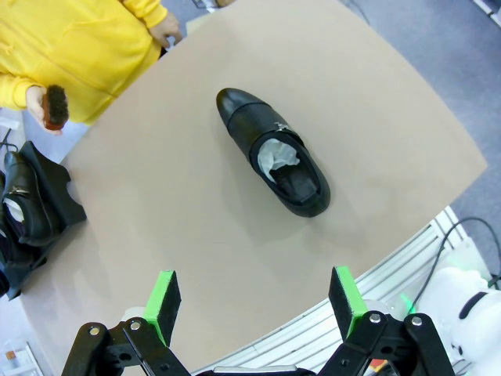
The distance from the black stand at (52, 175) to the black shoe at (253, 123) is 480 millimeters.
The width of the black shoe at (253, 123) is 79 millimeters.
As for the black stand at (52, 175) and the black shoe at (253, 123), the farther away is the black stand.
